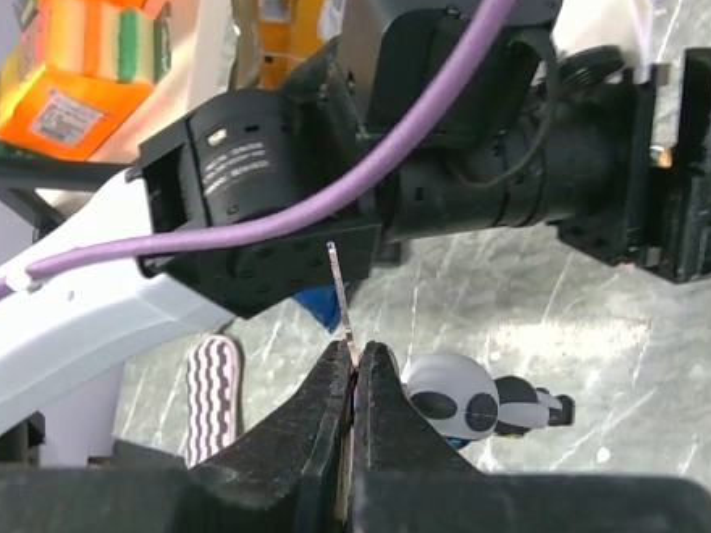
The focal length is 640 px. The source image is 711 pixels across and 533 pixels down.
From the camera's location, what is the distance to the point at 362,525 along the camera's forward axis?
0.032 metres

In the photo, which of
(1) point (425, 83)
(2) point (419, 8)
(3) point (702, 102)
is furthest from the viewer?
(3) point (702, 102)

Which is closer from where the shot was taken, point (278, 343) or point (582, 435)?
point (582, 435)

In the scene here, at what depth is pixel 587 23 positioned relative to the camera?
0.902 ft

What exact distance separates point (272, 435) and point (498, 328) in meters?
0.413

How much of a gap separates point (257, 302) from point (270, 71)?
0.466m

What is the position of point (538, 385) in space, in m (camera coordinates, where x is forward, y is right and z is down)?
(0.449, 0.131, 0.085)

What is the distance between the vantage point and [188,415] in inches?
28.46

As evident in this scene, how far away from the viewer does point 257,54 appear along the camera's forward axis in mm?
729

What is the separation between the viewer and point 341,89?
242mm

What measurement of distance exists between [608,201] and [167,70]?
31.2cm

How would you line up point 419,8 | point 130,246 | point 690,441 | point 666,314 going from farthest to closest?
point 666,314, point 690,441, point 130,246, point 419,8

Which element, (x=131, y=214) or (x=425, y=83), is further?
(x=131, y=214)

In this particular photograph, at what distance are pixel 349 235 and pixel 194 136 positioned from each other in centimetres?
7.5

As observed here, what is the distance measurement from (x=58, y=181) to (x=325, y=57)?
239mm

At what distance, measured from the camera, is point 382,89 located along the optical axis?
21.3 centimetres

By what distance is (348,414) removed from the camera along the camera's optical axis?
10.3 cm

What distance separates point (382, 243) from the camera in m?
0.254

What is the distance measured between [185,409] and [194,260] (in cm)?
56.7

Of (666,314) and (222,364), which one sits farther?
(222,364)

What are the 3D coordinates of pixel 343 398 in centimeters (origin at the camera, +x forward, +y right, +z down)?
(10.6, -0.2, 2.2)

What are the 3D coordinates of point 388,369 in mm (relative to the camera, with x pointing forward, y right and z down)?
(122, 6, 20)

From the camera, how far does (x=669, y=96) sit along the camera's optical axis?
429 millimetres
